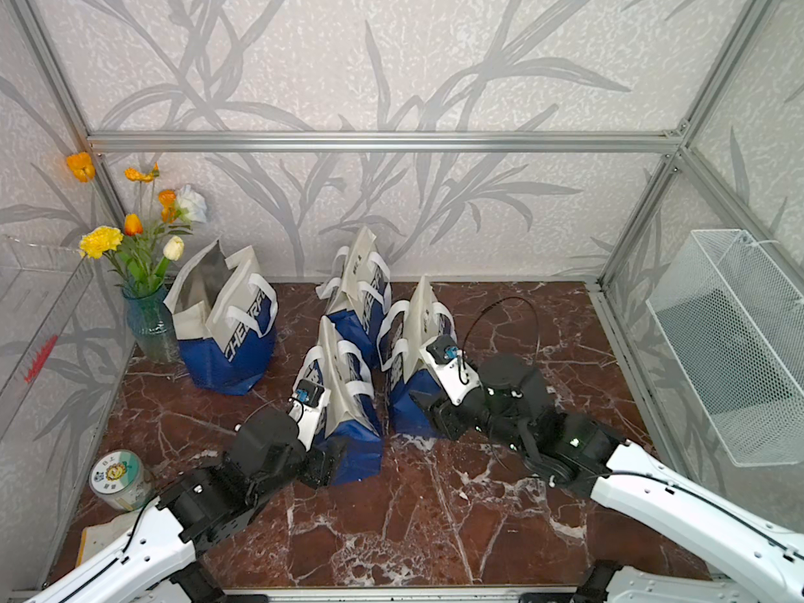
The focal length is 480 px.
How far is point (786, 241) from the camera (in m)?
0.763
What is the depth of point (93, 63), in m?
0.861
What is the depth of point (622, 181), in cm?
105.7
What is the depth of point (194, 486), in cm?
54.4
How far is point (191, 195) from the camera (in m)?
1.008
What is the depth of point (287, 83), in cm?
89.8
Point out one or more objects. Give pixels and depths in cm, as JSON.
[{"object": "white wire basket", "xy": [791, 400], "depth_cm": 60.9}, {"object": "blue glass vase", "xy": [150, 320], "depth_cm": 98.9}, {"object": "red item on shelf", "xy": [39, 360], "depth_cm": 68.4}, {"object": "round tape roll", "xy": [119, 478], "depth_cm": 81.5}, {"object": "artificial flower bouquet", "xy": [140, 253], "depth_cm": 93.2}]
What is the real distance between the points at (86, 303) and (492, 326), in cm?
90.3
